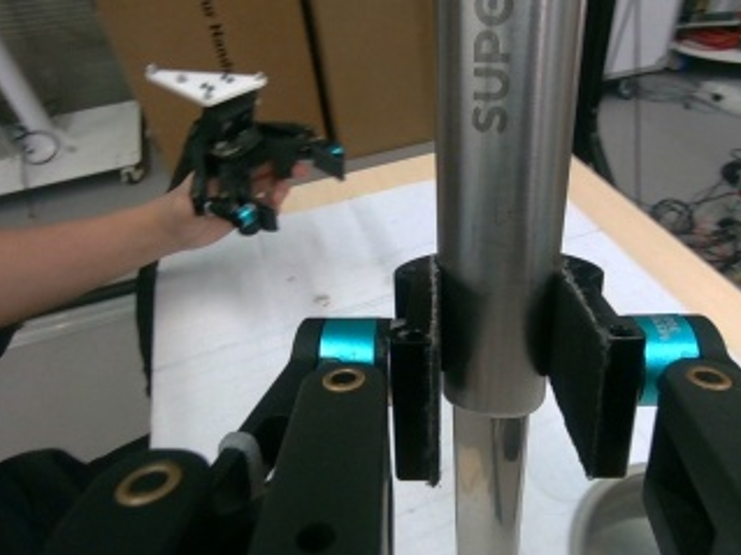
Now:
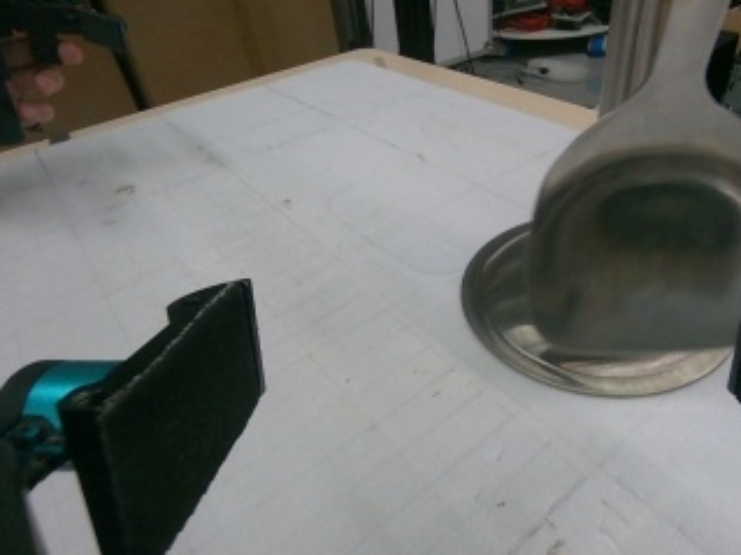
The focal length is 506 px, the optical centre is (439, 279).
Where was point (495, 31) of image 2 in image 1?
[674, 43]
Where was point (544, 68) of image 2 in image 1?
[719, 94]
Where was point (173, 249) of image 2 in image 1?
hidden
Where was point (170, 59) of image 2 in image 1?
[352, 48]
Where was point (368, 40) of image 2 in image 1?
hidden
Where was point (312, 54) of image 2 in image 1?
hidden
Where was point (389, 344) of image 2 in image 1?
out of view
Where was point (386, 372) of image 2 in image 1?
out of view
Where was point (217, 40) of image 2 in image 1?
[396, 34]
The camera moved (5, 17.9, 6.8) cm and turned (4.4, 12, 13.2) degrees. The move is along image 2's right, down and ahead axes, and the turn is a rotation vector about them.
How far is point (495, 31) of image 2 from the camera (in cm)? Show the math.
Same point in image 1: (674, 43)
Lens distortion: small
With the camera's turn undone = (674, 43) rotated by (-4.4, -12, -13.2) degrees = (501, 70)
Parallax in y = 70 - 31 = 39 px
Pixels from centre = 70 - 279 = -209 px
Depth = (focal length * move down - pixels from centre * move ahead) / parallax = (506 * 17.9 - (-209) * 6.8) / 39 = (9057.4 - (-1421.2)) / 39 = 10478.6 / 39 = 268.7 cm
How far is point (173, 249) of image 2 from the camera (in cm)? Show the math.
Same point in image 1: hidden, so can't triangulate
Estimated depth ≈ 35.1 cm
